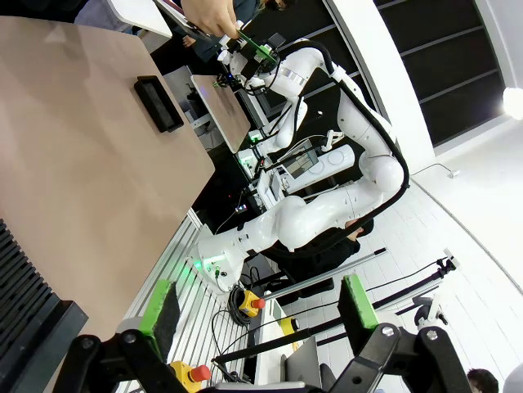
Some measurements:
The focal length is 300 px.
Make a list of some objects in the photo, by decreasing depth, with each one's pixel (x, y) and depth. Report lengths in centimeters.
1. red emergency stop button: [258, 303], 104.5 cm
2. laptop: [303, 365], 97.1 cm
3. red emergency stop button: [200, 373], 56.7 cm

